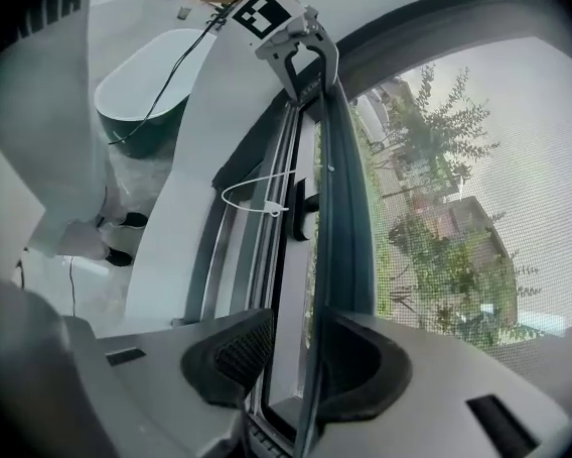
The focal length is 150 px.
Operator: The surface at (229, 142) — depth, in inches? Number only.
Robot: 22.0
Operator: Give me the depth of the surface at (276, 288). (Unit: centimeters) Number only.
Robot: 18.5
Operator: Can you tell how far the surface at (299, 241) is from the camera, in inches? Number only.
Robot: 8.7
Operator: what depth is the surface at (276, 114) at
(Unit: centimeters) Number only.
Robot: 42.6
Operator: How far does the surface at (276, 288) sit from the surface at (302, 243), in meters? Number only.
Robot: 0.075
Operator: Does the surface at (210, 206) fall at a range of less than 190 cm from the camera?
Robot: Yes
